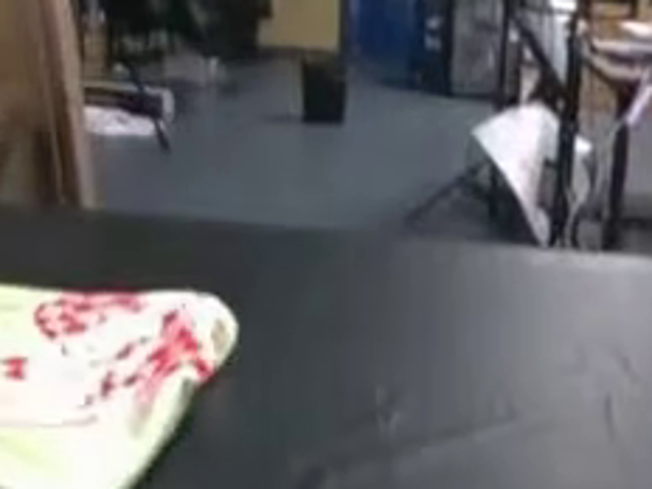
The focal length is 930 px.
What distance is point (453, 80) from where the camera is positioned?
6433 mm

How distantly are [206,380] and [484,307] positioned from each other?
0.22 metres

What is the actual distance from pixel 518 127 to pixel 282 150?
1.55 m

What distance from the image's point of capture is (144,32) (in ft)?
21.27

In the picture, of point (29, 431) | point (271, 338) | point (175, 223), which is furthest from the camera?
point (175, 223)

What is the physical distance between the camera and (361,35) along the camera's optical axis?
7.74 metres

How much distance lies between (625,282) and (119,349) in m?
0.40

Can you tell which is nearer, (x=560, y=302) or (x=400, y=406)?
(x=400, y=406)

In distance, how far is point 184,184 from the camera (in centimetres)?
409.8

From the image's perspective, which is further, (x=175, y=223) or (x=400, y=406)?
(x=175, y=223)

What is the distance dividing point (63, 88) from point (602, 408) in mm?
984

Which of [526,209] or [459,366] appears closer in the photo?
[459,366]

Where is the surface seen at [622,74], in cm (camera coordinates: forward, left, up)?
(230.7, -75.0, 43.4)

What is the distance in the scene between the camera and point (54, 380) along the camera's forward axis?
48.1cm

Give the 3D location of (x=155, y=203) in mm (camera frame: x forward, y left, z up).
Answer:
(3810, 629, 145)

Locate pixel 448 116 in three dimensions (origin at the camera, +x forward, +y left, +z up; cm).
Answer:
(576.1, -76.3, 77.9)

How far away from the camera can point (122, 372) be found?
1.600 ft

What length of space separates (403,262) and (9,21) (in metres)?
1.18

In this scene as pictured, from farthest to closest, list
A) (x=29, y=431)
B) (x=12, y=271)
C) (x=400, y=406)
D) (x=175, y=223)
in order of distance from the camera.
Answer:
1. (x=175, y=223)
2. (x=12, y=271)
3. (x=400, y=406)
4. (x=29, y=431)

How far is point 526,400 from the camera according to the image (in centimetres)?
52.8

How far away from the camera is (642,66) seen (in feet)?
7.86

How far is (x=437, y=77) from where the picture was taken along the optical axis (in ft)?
21.82

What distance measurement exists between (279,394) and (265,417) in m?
0.03
